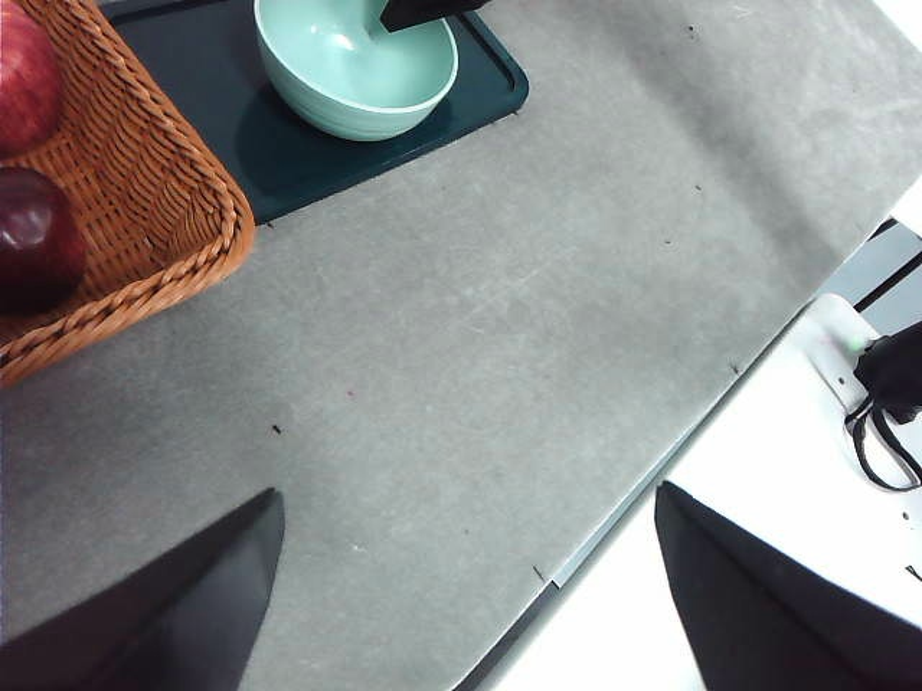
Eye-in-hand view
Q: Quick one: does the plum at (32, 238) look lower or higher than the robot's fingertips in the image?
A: higher
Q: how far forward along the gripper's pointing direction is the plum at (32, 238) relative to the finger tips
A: 6.5in
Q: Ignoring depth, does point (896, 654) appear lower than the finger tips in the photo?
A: yes
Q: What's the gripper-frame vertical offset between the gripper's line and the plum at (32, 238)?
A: up: 0.7in
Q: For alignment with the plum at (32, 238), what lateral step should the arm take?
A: left: 7.2in
